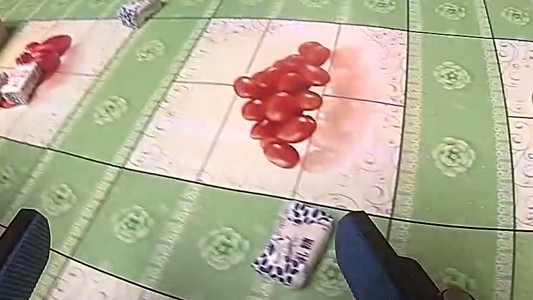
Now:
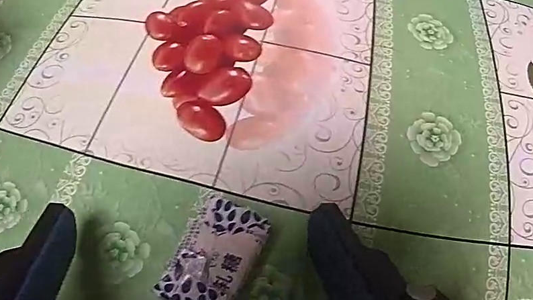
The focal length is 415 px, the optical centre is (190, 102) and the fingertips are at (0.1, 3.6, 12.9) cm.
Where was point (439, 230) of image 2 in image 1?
[457, 222]
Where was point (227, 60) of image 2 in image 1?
[298, 110]
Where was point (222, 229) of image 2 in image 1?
[300, 221]
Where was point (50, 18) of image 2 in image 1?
[156, 84]
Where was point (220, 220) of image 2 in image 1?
[298, 216]
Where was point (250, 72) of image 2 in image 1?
[315, 118]
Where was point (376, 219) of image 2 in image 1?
[410, 216]
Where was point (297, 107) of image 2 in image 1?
[350, 141]
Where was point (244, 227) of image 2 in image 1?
[314, 220]
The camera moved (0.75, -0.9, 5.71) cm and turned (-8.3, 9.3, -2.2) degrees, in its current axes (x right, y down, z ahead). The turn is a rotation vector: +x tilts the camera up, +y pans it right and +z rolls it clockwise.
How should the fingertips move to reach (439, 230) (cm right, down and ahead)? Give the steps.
In image 1: (457, 222)
Lens distortion: too large to triangulate
Depth ≈ 11.2 cm
Right of the camera ≈ 8.1 cm
Down from the camera ≈ 4.2 cm
From the fingertips = (right, down, depth) - fingertips = (8.1, 4.2, 11.2) - (0.1, 3.6, 12.9) = (8.0, 0.6, -1.7) cm
Would closing now pinch that exact spot? no
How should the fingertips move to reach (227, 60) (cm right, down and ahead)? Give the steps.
In image 1: (298, 110)
Lens distortion: small
Without the rotation = (298, 110) rotated by (8.3, -9.3, 2.2) degrees = (230, 53)
Disparity in y = 53 - 60 = -7 px, too small to triangulate
Depth ≈ 16.4 cm
Right of the camera = (x - centre x) × depth / focal length = (227 - 190) × 16.4 / 415 = 1.5 cm
Down from the camera = (y - centre y) × depth / focal length = (60 - 102) × 16.4 / 415 = -1.7 cm
From the fingertips = (right, down, depth) - fingertips = (1.5, -1.7, 16.4) - (0.1, 3.6, 12.9) = (1.4, -5.3, 3.5) cm
Would closing now pinch that exact spot? no
